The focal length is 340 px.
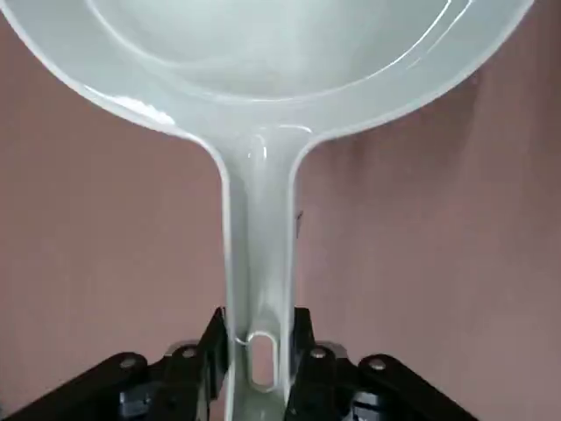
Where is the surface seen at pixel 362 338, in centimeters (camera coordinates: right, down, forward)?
(8.6, 13.2, 36.1)

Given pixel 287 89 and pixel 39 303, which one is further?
pixel 39 303

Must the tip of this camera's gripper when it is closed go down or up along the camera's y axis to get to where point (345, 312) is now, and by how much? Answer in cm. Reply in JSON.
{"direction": "down", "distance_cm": 5.1}

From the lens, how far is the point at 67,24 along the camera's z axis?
143 mm

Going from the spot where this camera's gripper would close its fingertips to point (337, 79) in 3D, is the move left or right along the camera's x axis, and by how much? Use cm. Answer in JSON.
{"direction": "right", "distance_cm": 3.4}

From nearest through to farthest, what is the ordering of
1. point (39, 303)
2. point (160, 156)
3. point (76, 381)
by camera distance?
point (76, 381) → point (160, 156) → point (39, 303)

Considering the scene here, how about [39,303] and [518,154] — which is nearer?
[518,154]

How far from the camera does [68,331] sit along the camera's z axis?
0.435 m

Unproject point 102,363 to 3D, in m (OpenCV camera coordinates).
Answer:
(-0.055, 0.045, 0.103)

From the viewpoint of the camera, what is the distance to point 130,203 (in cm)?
35.4

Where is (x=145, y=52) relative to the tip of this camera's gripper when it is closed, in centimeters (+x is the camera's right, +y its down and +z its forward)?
(-5.8, -12.9, 0.6)

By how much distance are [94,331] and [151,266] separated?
0.456 ft

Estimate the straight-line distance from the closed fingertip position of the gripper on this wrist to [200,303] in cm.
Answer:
24.7

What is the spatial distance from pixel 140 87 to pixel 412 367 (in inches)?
14.45

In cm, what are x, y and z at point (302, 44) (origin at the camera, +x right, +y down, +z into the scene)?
(1.0, -8.2, 16.2)

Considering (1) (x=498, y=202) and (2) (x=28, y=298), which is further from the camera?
(2) (x=28, y=298)

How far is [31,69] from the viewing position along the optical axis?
12.69 inches

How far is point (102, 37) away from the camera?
0.506 feet

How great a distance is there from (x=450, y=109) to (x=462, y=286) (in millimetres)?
165

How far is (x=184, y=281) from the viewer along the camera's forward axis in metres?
0.376

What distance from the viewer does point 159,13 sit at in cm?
16.1

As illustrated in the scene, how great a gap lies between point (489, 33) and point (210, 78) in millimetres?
118

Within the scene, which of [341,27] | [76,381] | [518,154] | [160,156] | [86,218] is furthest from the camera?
[86,218]

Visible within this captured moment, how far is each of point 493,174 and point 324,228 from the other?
5.92 inches

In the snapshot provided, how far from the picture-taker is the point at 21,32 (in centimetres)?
12.4

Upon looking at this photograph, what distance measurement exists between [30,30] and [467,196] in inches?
12.12

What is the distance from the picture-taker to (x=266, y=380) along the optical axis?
148mm
